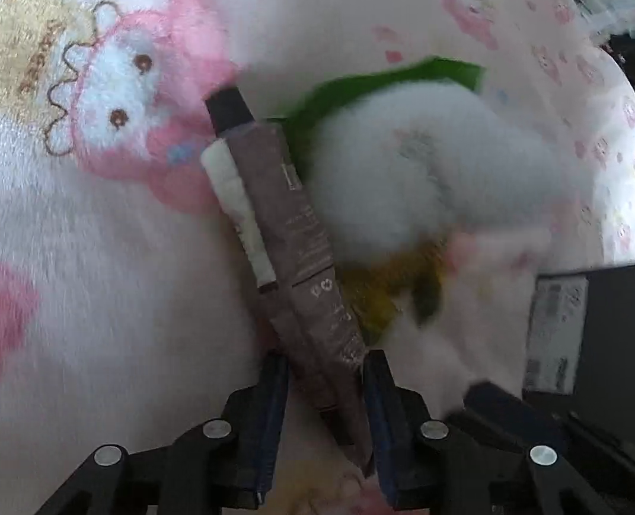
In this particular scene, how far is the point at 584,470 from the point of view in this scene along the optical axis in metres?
0.115

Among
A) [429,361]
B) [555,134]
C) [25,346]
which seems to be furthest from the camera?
[555,134]

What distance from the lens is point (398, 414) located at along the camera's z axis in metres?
0.085

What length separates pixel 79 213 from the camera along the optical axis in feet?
0.276

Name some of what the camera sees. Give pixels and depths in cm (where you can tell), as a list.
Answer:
- white fluffy pom-pom (418, 166)
- green packet (383, 83)
- black cap (229, 109): 10.1 cm

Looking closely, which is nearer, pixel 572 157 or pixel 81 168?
pixel 81 168

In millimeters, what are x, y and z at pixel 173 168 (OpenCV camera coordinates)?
(-44, -28, 104)

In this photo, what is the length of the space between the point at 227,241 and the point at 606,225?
750mm

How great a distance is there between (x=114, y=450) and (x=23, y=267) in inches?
2.04

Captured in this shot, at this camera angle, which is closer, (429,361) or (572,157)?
(429,361)

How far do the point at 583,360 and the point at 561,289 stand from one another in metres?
0.068

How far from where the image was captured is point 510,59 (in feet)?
0.849

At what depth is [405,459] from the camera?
70 millimetres

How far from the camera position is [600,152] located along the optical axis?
55.2 cm

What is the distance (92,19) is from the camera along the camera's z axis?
7.7 centimetres

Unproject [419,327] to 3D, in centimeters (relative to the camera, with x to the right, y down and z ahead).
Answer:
(5.0, 3.4, 17.3)

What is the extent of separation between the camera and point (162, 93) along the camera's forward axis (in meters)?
0.099

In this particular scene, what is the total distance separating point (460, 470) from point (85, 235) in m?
0.108
